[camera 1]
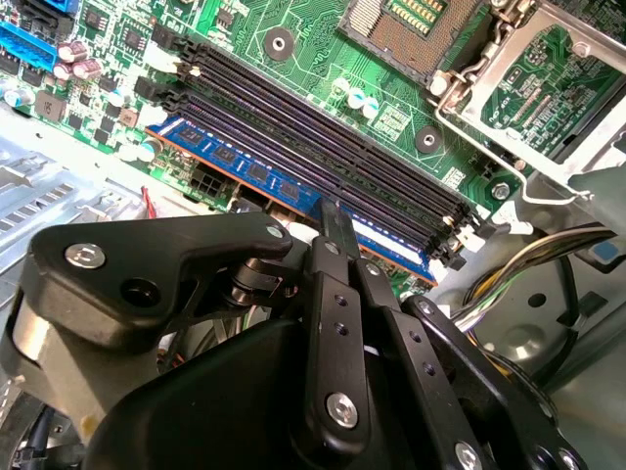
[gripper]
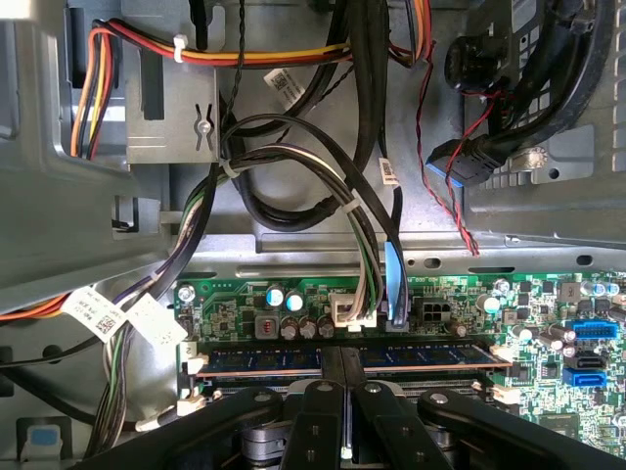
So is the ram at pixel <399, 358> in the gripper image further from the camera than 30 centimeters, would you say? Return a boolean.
false
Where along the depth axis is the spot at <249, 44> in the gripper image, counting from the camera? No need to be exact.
20 centimeters
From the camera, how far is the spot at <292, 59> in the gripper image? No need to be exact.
13 centimeters
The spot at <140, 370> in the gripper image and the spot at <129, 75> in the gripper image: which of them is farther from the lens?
the spot at <140, 370> in the gripper image
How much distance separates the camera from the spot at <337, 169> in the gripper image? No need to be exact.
20 centimeters
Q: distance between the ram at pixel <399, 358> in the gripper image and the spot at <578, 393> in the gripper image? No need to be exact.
11 centimeters
